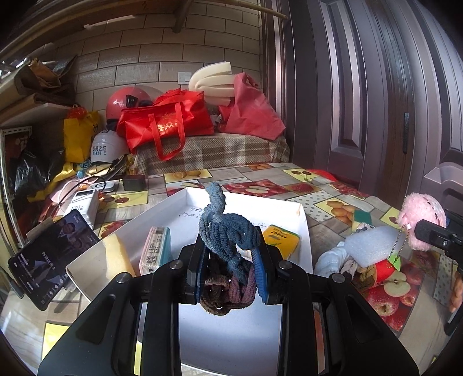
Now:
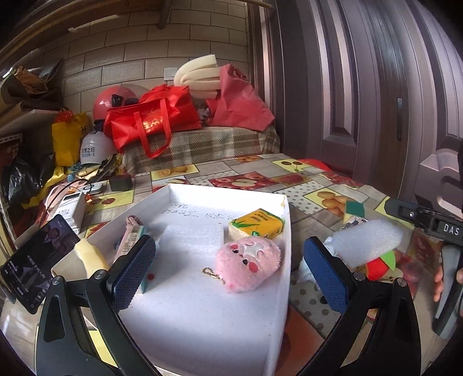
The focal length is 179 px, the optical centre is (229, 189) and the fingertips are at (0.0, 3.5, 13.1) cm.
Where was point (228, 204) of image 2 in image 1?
[246, 209]
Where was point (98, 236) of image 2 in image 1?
[119, 234]
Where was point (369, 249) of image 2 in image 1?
[378, 250]
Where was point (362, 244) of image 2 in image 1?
[372, 246]
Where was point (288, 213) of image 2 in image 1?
[304, 220]
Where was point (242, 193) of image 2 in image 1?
[260, 199]
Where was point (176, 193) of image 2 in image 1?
[192, 197]
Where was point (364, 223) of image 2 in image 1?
[372, 229]
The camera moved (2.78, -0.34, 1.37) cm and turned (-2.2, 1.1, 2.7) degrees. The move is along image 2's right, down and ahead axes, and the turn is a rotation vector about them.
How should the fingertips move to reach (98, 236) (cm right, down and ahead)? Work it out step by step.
In image 1: (119, 234)
Lens distortion: too large to triangulate
Depth by eye ≈ 19.8 cm
Right of the camera ≈ -18.6 cm
Down from the camera ≈ 6.6 cm
Offset = (right, down, depth) - fingertips = (-18.6, 6.6, 19.8) - (0.0, 3.5, 13.1) = (-18.6, 3.1, 6.7) cm
Between the fingers? no
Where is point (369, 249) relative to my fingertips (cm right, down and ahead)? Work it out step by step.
In image 1: (378, 250)
Lens distortion: too large to triangulate
Depth by eye ≈ 13.2 cm
Right of the camera ≈ 14.2 cm
Down from the camera ≈ 6.1 cm
Offset = (right, down, depth) - fingertips = (14.2, 6.1, 13.2) - (0.0, 3.5, 13.1) = (14.2, 2.6, 0.1) cm
Between the fingers? no
